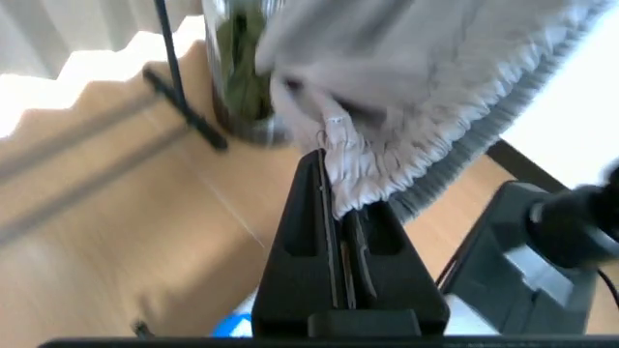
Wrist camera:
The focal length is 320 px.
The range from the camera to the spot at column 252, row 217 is 85.5cm.
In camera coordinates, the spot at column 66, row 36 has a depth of 86.9cm.
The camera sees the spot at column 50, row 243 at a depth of 72.0cm.
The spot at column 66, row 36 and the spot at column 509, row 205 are 111.9cm apart.
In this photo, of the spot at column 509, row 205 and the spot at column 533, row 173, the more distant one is the spot at column 533, row 173.
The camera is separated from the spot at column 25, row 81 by 86.3cm.
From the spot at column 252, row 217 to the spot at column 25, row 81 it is 73.2cm.
